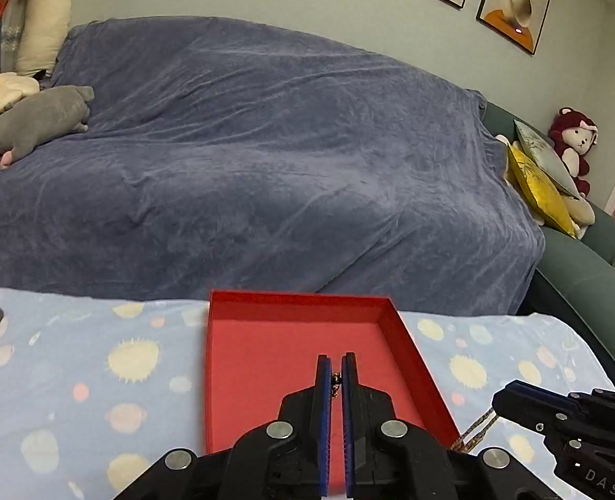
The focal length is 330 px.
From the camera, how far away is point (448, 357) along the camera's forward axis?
431 mm

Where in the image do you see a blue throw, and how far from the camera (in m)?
(242, 162), 0.913 m

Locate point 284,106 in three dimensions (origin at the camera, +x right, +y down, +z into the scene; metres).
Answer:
(-0.090, -0.518, 1.104)

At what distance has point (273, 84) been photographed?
3.586 ft

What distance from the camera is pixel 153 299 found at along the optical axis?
0.823 meters

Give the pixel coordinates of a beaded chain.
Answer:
(334,387)

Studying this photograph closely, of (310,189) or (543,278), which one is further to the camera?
(543,278)

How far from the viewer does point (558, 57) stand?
141.6cm

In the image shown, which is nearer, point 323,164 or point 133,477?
point 133,477

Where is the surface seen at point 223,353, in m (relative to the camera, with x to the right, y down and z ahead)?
(-0.100, 0.118, 0.362)

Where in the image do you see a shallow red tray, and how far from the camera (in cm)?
(392, 324), 41.7 cm

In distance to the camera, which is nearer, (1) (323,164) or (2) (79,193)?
(2) (79,193)

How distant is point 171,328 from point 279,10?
1.468 metres

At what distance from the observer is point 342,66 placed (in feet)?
3.961

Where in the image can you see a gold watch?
[477, 428]

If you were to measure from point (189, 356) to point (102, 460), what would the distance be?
161 millimetres

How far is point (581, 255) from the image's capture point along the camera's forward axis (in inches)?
41.17

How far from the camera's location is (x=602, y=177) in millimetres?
1500

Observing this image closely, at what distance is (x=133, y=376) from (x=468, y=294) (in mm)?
1022

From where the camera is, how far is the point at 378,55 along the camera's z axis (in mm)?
1301

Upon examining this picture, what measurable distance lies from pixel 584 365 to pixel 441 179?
86.8 cm
